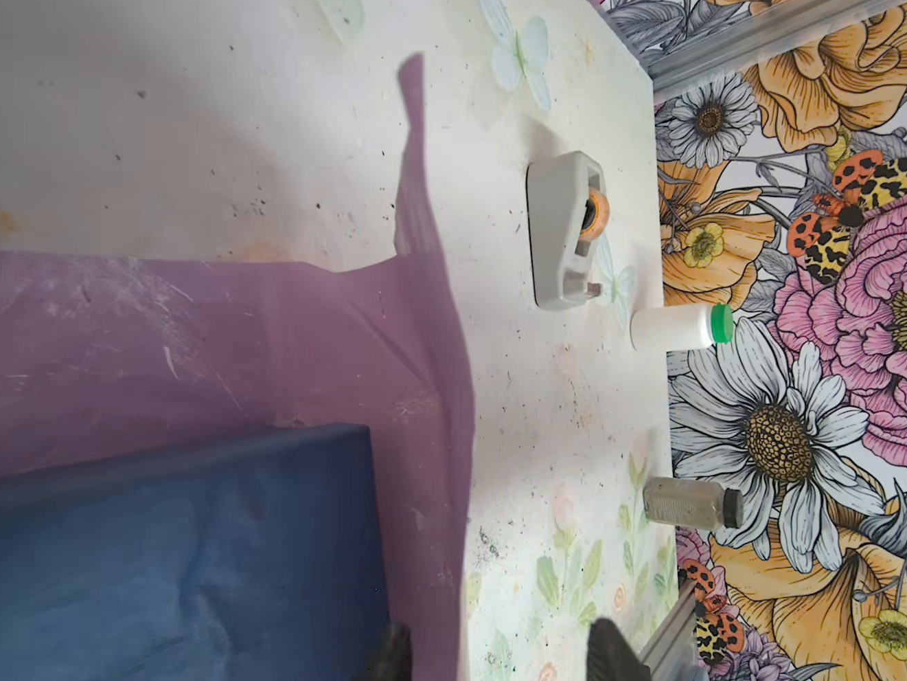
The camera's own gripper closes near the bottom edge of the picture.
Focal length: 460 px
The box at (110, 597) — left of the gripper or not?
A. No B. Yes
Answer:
B. Yes
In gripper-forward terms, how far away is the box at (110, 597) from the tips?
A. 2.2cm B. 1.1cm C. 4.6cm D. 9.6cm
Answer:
A. 2.2cm
